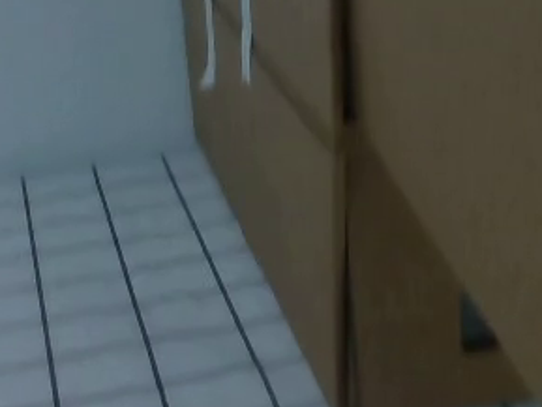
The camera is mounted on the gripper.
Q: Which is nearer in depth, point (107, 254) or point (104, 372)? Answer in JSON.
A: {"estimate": "point (104, 372)"}
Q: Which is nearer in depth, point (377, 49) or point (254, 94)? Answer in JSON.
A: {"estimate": "point (377, 49)"}
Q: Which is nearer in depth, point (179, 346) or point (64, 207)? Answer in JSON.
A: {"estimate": "point (179, 346)"}
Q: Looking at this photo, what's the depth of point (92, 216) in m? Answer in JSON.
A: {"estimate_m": 0.700}
